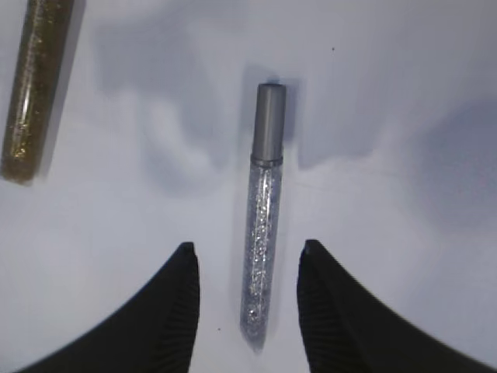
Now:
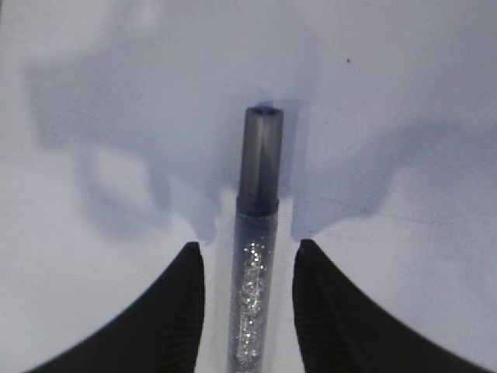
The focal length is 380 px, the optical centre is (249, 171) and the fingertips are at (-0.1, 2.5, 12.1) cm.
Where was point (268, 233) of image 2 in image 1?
[275, 181]
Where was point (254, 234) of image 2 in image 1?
[264, 182]
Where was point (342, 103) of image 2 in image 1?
[330, 81]
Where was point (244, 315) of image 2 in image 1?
[255, 252]
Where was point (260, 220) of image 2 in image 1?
[268, 171]
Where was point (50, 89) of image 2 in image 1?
[115, 50]
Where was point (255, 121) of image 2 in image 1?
[265, 91]
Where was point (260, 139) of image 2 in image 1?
[269, 105]
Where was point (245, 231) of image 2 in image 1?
[256, 180]
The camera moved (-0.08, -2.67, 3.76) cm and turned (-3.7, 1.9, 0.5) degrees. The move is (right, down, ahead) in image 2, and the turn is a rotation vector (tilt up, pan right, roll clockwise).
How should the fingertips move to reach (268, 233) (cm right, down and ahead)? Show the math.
Same point in image 1: (275, 181)
Lens distortion: small
With the camera's turn undone = (275, 181) rotated by (3.7, -1.9, -0.5) degrees = (262, 156)
Shift in y = 156 - 233 = -77 px
Pixels from centre = 156 - 171 = -15 px
Depth = (focal length * move down - pixels from centre * move ahead) / shift = (380 * (-2.67) - (-15) * 3.76) / (-77) = (-1014.6 - (-56.4)) / (-77) = -958.2 / (-77) = 12.4 cm
Right of the camera = (x - centre x) * depth / focal length = (268 - 249) * 12.4 / 380 = 0.6 cm
Down from the camera = (y - centre y) * depth / focal length = (233 - 171) * 12.4 / 380 = 2.0 cm
From the fingertips = (right, down, depth) - fingertips = (0.6, 2.0, 12.4) - (-0.1, 2.5, 12.1) = (0.7, -0.5, 0.3) cm
Would closing now pinch that exact spot? yes
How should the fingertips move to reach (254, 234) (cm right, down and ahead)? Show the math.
Same point in image 1: (264, 182)
Lens distortion: small
With the camera's turn undone = (264, 182) rotated by (3.7, -1.9, -0.5) degrees = (251, 157)
Shift in y = 157 - 234 = -77 px
Pixels from centre = 157 - 171 = -14 px
Depth = (focal length * move down - pixels from centre * move ahead) / shift = (380 * (-2.67) - (-14) * 3.76) / (-77) = (-1014.6 - (-52.64)) / (-77) = -961.96 / (-77) = 12.5 cm
Right of the camera = (x - centre x) * depth / focal length = (254 - 249) * 12.5 / 380 = 0.2 cm
Down from the camera = (y - centre y) * depth / focal length = (234 - 171) * 12.5 / 380 = 2.1 cm
From the fingertips = (right, down, depth) - fingertips = (0.2, 2.1, 12.5) - (-0.1, 2.5, 12.1) = (0.3, -0.4, 0.4) cm
Would closing now pinch that exact spot? yes
